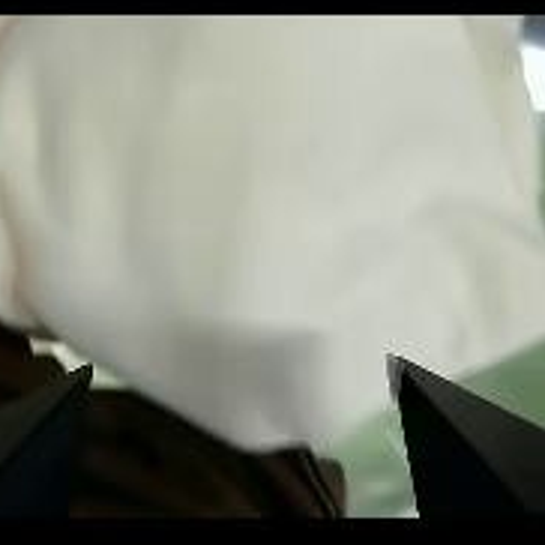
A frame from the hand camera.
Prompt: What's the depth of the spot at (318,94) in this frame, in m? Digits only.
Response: 0.254

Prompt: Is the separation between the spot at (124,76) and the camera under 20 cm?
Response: no

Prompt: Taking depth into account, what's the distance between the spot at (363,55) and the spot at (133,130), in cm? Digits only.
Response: 8.4

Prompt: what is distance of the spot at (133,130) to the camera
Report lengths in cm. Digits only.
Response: 24.8

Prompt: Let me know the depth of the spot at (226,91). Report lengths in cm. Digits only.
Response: 24.9

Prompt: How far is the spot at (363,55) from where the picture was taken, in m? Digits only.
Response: 0.253

